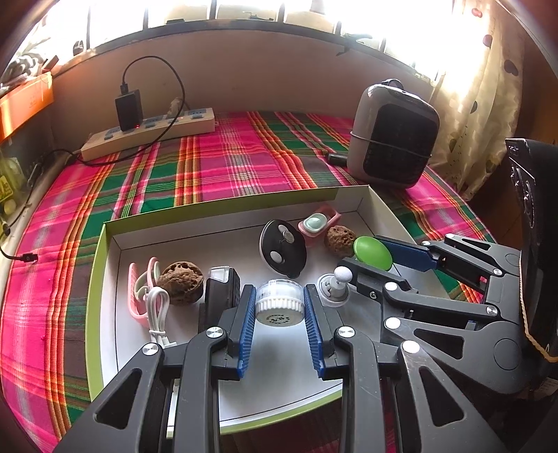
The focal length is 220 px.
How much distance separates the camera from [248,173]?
0.808 feet

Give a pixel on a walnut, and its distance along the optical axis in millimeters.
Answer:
(181, 283), 119 millimeters

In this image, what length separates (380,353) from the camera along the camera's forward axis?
2.65 inches

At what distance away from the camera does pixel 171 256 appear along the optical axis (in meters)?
0.158

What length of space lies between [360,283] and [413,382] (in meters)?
0.081

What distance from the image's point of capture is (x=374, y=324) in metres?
0.142

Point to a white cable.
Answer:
(158,314)

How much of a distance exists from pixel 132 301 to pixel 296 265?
0.394 feet

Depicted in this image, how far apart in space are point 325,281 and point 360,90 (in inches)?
21.06

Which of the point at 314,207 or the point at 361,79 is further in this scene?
the point at 361,79

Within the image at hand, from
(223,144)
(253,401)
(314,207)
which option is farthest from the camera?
(223,144)

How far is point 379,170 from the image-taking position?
242mm

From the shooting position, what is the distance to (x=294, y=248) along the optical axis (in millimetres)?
159

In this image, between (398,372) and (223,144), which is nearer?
(398,372)

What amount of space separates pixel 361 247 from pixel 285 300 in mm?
74

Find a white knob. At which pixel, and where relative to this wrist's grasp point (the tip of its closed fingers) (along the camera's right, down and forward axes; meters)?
[336,285], offset (0.038, -0.003, 0.006)

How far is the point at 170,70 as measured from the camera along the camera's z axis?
290 mm

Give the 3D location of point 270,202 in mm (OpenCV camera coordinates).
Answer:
(-7, -28, 175)

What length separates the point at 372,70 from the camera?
394 millimetres

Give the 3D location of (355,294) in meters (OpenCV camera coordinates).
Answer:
(0.060, 0.045, 0.158)

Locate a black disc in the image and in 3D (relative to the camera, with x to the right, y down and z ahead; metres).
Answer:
(283, 248), at (0.003, 0.008, 0.153)
